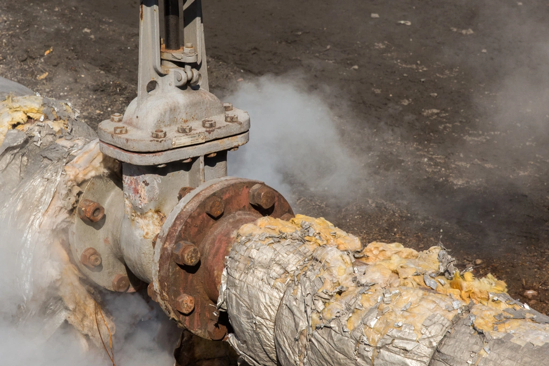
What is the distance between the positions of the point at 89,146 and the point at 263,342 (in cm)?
110

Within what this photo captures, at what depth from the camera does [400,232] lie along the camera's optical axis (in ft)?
14.3

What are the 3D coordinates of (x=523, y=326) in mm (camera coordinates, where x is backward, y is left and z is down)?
(-2051, -591, 340)

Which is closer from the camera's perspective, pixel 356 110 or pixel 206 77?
pixel 206 77

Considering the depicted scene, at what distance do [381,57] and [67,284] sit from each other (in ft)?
11.7

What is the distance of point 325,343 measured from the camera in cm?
227

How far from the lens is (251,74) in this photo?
5732 millimetres

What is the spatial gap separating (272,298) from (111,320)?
1.07m

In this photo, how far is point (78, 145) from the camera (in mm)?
3210

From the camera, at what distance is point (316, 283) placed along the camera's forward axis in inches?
92.1

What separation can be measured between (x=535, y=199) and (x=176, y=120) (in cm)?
261

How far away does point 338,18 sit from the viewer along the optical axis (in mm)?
6540

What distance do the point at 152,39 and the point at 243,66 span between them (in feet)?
10.4

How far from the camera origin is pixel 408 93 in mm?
5605

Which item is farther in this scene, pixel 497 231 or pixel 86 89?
pixel 86 89

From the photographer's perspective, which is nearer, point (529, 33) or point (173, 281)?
point (173, 281)

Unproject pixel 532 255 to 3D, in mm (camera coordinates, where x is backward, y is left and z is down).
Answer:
(-4232, -1271, 355)

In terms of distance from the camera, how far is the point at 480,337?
2.05m

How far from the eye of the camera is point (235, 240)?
2615 mm

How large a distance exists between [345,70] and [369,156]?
1067mm

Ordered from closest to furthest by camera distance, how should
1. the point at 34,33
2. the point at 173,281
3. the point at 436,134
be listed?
the point at 173,281 → the point at 436,134 → the point at 34,33

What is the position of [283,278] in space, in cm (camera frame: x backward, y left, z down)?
(-245, -2, 28)

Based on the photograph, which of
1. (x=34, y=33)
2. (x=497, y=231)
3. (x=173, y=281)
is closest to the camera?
(x=173, y=281)
